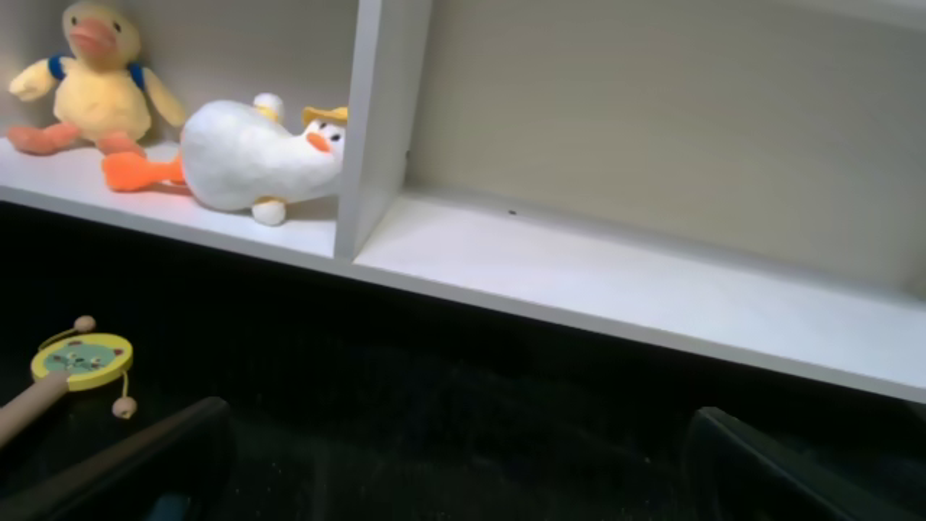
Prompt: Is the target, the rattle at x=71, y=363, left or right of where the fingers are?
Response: left

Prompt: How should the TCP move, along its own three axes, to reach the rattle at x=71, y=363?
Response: left by 9.2 inches; down by 4.4 inches; forward by 5.5 inches

